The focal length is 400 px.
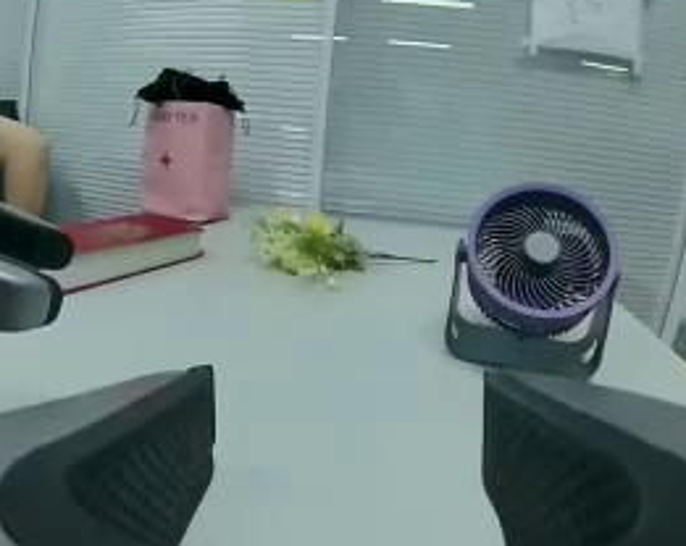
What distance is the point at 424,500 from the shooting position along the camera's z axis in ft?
0.87

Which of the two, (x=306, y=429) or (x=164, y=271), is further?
(x=164, y=271)

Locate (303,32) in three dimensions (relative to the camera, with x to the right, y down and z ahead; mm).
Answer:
(-106, -634, 919)

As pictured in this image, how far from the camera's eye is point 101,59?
1016mm

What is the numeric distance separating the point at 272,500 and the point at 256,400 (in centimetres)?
10.8

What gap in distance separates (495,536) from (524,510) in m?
0.20

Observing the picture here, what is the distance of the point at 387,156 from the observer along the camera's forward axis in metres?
1.01

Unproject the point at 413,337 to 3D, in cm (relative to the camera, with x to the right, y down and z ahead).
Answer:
(8.5, 7.9, 48.4)

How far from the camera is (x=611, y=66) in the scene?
0.84 m

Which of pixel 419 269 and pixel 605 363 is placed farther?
pixel 419 269

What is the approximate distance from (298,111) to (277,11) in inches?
11.40

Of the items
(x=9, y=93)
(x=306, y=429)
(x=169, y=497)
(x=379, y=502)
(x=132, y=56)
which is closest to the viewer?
(x=169, y=497)

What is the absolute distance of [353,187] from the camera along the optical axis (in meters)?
1.05

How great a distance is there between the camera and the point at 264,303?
0.54m

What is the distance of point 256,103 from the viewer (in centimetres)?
100.1

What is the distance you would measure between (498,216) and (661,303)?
3.383 feet

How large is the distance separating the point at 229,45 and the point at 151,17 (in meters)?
0.29

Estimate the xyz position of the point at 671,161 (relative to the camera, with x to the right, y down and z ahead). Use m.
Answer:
(0.931, -0.268, 0.901)

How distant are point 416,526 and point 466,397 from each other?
15.7cm

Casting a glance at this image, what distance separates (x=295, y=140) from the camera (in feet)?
3.35

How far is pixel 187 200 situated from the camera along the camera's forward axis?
2.800 feet

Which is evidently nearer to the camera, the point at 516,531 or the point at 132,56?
the point at 516,531

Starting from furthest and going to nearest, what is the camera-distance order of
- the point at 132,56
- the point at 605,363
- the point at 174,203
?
the point at 132,56, the point at 174,203, the point at 605,363
